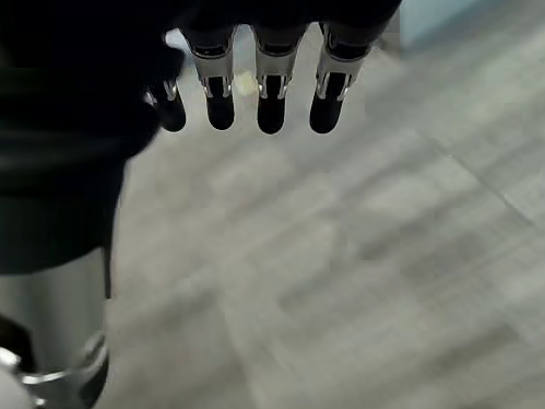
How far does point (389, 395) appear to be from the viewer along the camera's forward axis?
563 mm

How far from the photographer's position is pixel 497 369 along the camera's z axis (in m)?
0.532

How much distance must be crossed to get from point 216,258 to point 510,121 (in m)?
0.640

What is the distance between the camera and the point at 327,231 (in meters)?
0.721

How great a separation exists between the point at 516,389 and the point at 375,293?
0.733ft

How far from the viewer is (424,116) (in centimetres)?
75.2

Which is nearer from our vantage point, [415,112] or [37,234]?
[37,234]

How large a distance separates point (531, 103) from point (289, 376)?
66.6cm

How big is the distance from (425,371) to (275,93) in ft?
1.806

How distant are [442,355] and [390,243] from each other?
0.197 m

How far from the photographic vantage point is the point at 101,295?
0.082 m

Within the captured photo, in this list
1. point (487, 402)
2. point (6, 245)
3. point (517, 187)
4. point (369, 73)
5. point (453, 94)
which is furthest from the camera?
point (369, 73)

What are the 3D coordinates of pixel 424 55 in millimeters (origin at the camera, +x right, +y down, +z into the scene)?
(339, -336, 819)

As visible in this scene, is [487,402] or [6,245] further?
[487,402]

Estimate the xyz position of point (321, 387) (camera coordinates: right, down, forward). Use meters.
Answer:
(0.082, 0.313, 0.601)

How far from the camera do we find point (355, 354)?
23.81 inches

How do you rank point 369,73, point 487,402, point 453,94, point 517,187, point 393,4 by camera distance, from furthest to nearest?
point 369,73 → point 453,94 → point 517,187 → point 487,402 → point 393,4

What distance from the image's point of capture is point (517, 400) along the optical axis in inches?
20.02

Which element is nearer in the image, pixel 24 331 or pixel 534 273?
pixel 24 331

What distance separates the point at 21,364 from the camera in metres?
0.075

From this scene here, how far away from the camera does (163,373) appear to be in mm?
725

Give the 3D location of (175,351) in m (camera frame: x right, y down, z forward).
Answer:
(-0.212, 0.319, 0.735)

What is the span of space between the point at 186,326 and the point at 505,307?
586 mm
